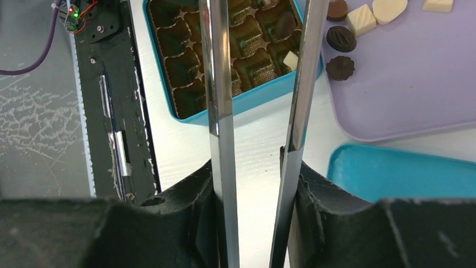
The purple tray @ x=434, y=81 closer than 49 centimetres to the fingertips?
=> Yes.
